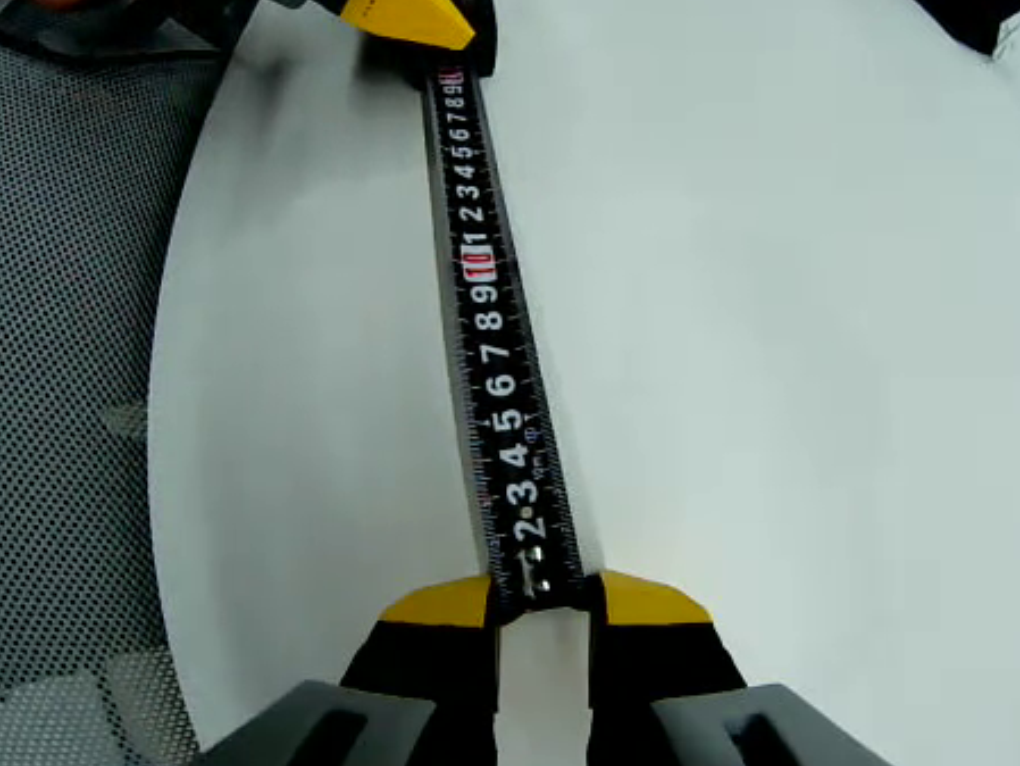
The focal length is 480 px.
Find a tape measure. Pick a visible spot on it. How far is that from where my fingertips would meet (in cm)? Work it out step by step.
Where the fingertips would meet: at (558, 556), depth ≈ 12.5 cm
Tape measure: at (507, 442), depth ≈ 11.6 cm
Forward = object depth − fingertip depth = 11.6 − 12.5 = -0.9 cm
Right of the fingertips ≈ -1.3 cm
Down from the fingertips ≈ -3.6 cm
Straight-line distance = √(forward² + right² + down²) = √((-0.9)² + (-1.3)² + (-3.6)²) = 3.9 cm
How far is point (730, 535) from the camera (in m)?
0.13
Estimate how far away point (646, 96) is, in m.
0.19
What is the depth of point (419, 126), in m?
0.18
